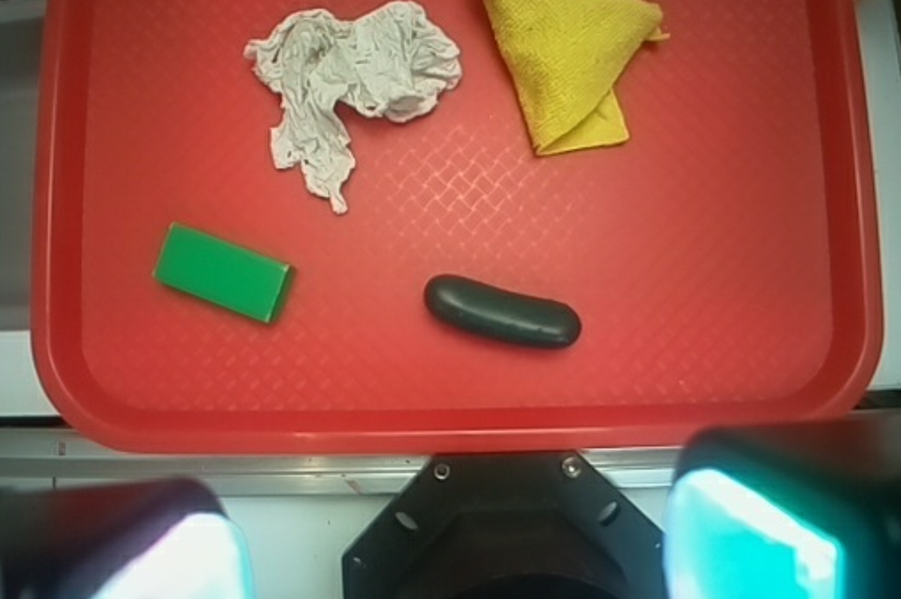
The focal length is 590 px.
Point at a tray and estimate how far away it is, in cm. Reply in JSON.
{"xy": [775, 227], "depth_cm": 28.5}
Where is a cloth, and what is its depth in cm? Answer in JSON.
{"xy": [561, 45], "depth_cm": 25.8}
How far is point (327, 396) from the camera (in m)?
0.278
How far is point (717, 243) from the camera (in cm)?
28.4
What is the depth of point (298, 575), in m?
0.277
